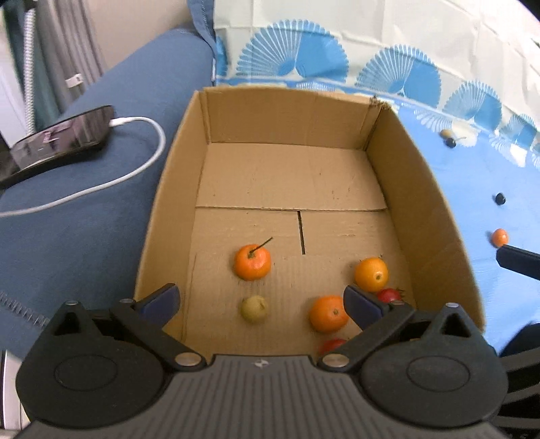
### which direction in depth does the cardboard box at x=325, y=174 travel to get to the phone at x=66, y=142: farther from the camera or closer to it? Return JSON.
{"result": "closer"}

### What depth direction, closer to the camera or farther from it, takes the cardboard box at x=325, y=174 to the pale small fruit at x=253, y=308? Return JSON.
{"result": "closer"}

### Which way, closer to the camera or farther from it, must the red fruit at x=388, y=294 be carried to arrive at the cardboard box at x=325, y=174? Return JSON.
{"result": "farther"}

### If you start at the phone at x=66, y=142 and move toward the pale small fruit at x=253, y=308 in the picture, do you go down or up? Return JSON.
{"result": "down"}

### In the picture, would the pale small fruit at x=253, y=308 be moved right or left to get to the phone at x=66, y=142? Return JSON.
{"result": "left"}

